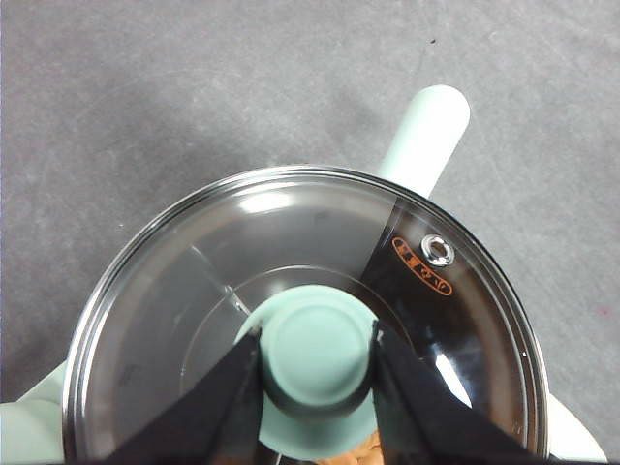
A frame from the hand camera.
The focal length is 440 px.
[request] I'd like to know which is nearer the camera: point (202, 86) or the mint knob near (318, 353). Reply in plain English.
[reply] That's the mint knob near (318, 353).
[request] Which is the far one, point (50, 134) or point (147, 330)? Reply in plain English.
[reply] Point (50, 134) is more distant.
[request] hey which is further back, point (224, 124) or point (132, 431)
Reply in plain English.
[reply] Point (224, 124).
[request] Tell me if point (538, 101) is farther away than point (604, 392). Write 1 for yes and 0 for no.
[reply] 1
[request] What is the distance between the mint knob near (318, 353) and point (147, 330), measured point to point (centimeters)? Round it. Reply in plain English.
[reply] ~9 centimetres
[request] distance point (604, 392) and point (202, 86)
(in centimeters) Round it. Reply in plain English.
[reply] approx 37 centimetres
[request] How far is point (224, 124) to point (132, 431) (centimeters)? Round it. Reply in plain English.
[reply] Around 25 centimetres, point to point.
